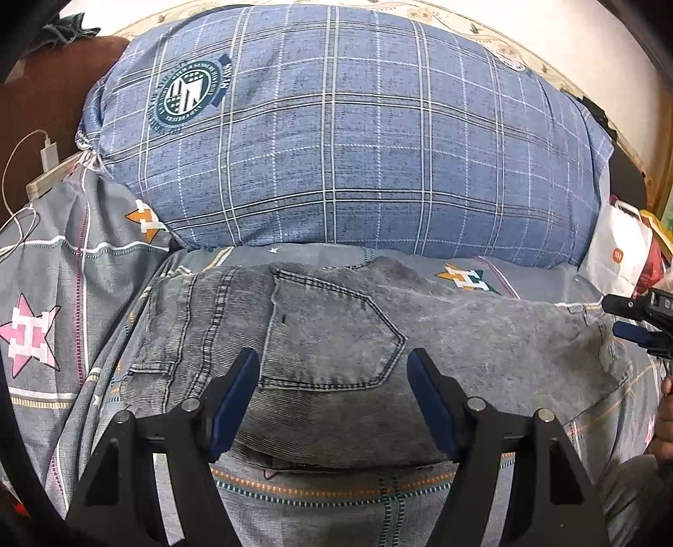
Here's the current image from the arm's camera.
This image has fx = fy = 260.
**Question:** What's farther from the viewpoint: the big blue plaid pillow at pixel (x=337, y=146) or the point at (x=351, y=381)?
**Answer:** The big blue plaid pillow at pixel (x=337, y=146) is further away.

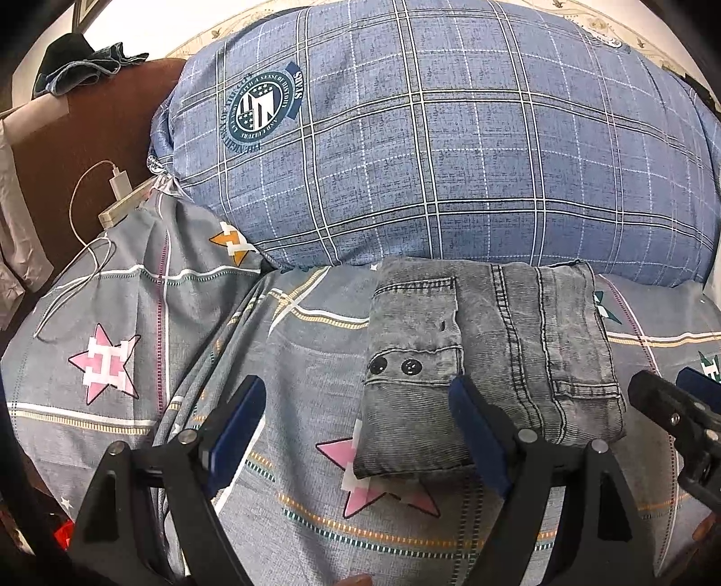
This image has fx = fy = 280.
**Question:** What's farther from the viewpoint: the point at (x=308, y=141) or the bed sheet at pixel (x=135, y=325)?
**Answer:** The point at (x=308, y=141) is further away.

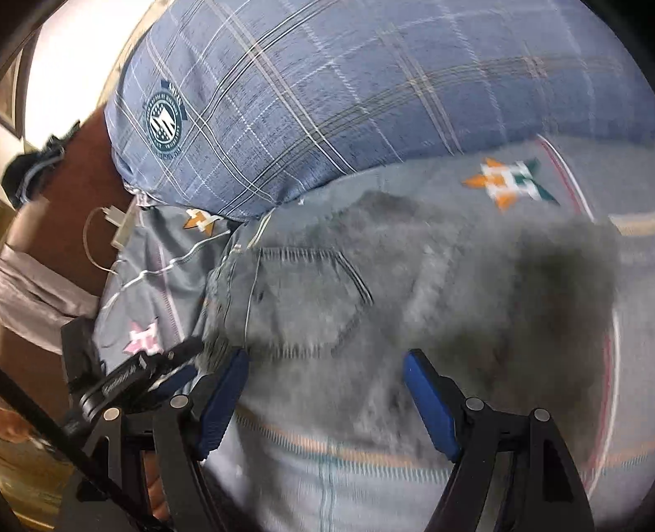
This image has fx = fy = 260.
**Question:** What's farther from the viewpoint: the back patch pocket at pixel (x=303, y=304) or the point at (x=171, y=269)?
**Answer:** The point at (x=171, y=269) is further away.

